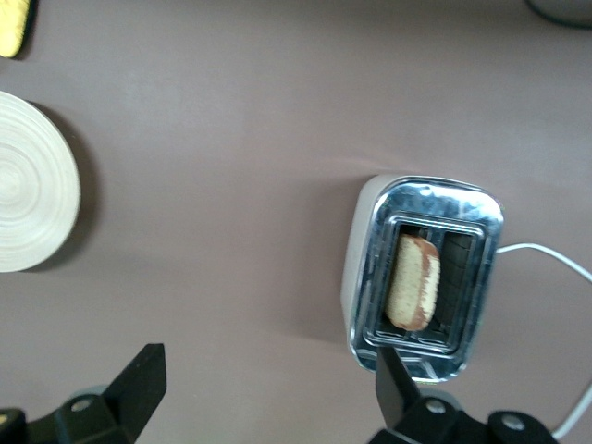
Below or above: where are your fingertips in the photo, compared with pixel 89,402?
above
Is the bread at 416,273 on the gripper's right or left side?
right
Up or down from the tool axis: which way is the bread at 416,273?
down
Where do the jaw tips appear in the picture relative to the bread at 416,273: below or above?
below
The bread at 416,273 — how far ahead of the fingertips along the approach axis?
225 mm
